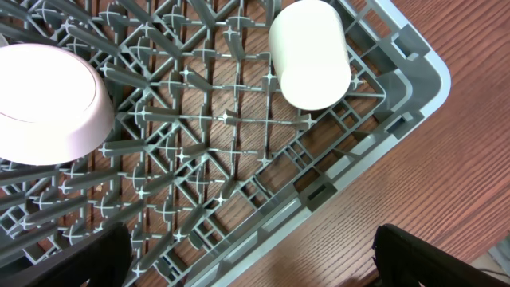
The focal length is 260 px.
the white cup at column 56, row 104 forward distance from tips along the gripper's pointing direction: 0.150 metres.
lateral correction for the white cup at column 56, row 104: Left.
